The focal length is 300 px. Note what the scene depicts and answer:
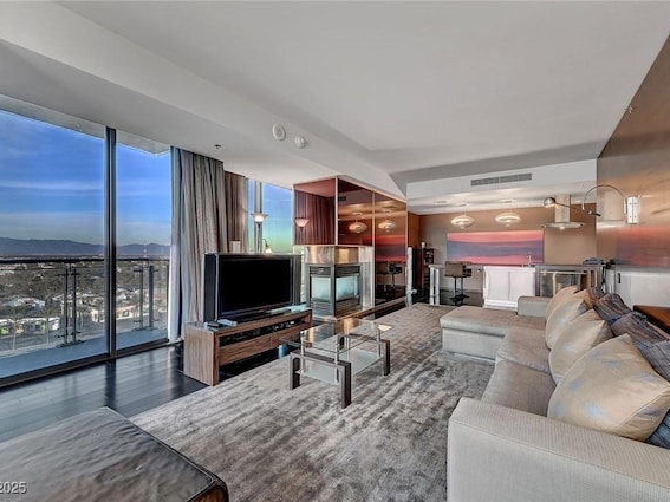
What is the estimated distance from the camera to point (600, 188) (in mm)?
4402

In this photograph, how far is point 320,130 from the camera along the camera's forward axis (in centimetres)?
407

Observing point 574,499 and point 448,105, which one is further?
point 448,105

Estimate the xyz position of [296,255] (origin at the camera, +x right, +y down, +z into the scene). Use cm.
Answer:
(-51, 6, 398)

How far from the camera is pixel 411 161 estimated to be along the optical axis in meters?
5.38

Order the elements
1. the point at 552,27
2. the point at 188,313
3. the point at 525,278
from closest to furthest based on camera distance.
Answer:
the point at 552,27, the point at 188,313, the point at 525,278

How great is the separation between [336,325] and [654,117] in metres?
3.36

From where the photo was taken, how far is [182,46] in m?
2.42

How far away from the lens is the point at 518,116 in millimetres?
3584

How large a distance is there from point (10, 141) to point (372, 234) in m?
5.10

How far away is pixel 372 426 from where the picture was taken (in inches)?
81.2

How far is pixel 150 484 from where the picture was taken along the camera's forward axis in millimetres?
1016

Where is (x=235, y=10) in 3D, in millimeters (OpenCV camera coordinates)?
(-662, -1610, 2042)

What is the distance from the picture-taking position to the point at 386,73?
2718 mm

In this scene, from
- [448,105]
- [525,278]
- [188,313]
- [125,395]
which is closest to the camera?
[125,395]

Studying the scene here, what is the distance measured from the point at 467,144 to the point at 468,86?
1710 mm

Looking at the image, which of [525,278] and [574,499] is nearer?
[574,499]

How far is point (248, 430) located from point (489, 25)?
3.24 metres

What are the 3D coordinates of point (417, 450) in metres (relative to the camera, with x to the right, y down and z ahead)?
(0.50, 1.19, 1.82)

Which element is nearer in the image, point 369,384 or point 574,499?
point 574,499

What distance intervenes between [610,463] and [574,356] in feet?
3.10

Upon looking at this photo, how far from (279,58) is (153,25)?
0.91 m

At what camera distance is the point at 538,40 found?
2289 mm
